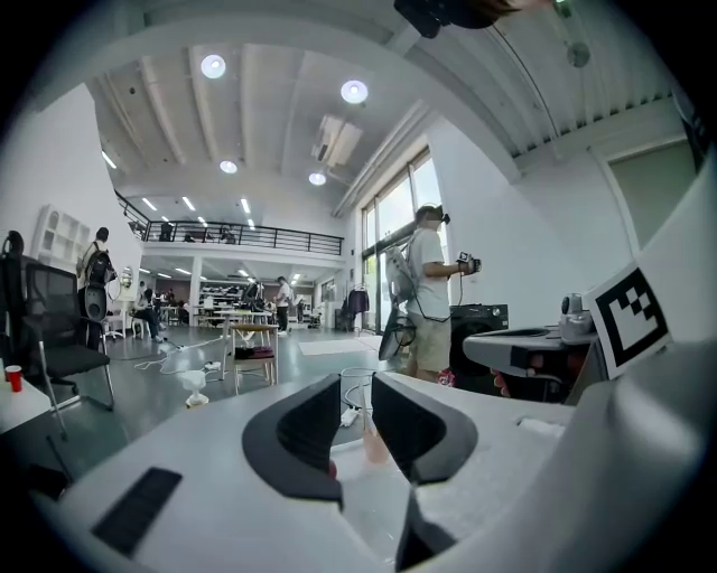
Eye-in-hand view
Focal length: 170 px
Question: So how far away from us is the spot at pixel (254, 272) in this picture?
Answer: 19.1ft

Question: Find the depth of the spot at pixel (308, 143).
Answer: 13.1ft

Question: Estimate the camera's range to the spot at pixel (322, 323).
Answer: 19.9ft

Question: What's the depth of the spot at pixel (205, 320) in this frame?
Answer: 14.3ft

